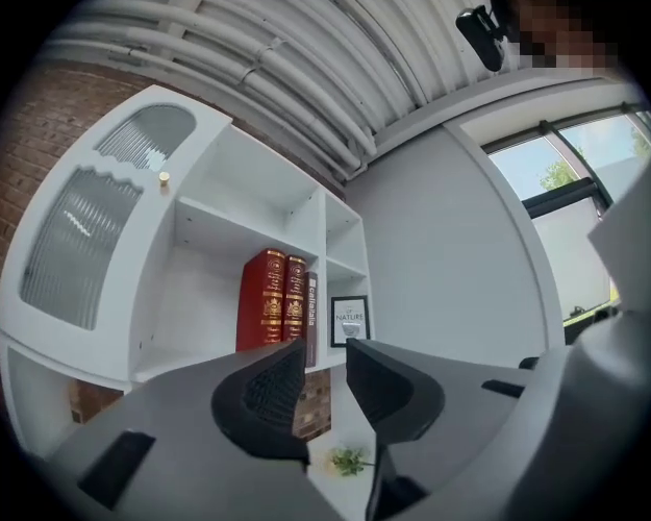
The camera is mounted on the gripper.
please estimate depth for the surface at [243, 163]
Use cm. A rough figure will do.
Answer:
About 47 centimetres.
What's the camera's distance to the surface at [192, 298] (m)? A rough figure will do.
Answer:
About 0.37 metres.
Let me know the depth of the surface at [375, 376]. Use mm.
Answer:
About 74 millimetres.
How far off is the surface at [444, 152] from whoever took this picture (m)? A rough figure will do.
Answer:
About 0.83 metres.
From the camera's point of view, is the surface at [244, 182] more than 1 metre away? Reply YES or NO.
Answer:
NO.
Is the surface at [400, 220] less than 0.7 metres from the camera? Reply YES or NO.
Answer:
NO.
